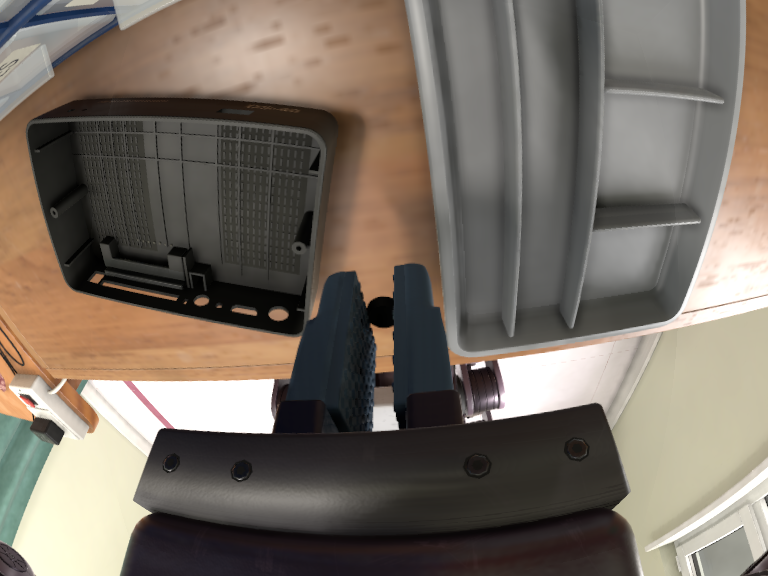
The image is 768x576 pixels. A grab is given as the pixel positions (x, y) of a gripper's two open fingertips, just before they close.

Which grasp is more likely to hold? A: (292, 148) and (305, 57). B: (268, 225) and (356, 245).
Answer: B

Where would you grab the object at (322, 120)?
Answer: [[168, 138], [195, 66]]

